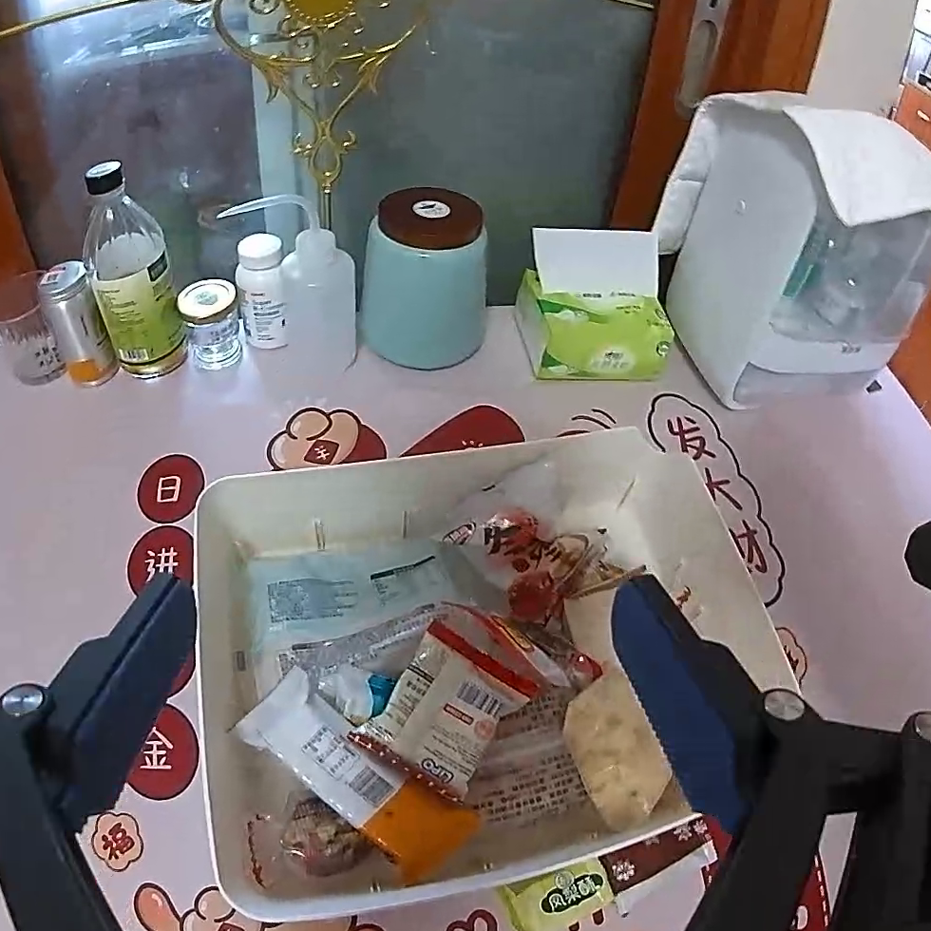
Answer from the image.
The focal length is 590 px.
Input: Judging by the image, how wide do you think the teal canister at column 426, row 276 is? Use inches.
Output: 4.0 inches.
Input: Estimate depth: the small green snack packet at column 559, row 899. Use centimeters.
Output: 23.5 centimeters.
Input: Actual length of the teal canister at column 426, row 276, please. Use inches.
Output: 6.3 inches.
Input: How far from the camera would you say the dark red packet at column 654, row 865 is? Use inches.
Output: 9.4 inches.
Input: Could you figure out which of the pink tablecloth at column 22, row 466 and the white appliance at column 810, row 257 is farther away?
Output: The pink tablecloth.
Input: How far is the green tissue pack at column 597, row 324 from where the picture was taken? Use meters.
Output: 0.480 meters.
